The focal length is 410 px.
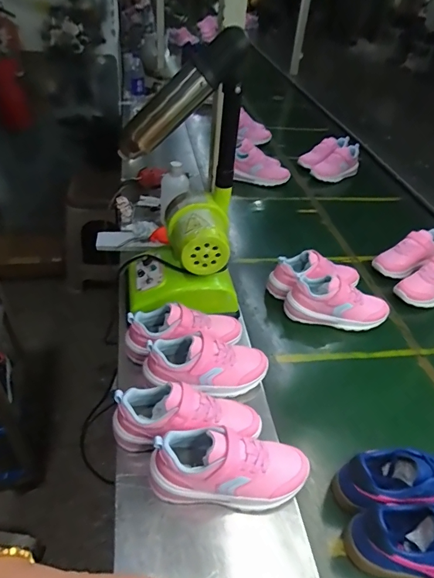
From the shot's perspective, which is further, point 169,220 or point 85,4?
point 85,4

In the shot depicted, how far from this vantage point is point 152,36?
2.29m

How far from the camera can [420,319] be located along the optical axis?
1246 mm

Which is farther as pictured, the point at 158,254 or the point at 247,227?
the point at 247,227

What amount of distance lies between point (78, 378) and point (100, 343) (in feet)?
0.53

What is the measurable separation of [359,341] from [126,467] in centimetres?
57.7

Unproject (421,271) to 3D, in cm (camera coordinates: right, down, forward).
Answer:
(50.2, -4.2, 99.4)

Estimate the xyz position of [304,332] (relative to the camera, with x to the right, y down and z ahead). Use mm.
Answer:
(204, 101, 948)

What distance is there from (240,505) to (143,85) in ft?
5.54

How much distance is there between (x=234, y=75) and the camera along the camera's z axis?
656 millimetres

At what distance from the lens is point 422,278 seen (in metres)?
0.98

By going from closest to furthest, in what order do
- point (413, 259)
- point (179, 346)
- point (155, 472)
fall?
point (155, 472) < point (179, 346) < point (413, 259)

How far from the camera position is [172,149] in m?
1.62

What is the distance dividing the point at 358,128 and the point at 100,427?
1673mm

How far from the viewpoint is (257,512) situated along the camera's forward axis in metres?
0.58

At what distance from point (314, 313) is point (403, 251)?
358 millimetres

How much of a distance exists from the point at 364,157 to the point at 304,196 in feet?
1.31

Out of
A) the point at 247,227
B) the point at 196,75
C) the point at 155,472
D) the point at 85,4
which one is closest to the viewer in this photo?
the point at 155,472

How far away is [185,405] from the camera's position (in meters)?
0.60

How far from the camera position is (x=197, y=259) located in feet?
2.55

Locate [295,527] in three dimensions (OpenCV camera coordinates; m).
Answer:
(0.112, 0.341, 0.580)

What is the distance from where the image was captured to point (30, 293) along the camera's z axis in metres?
1.85

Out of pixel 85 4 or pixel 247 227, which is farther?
pixel 85 4
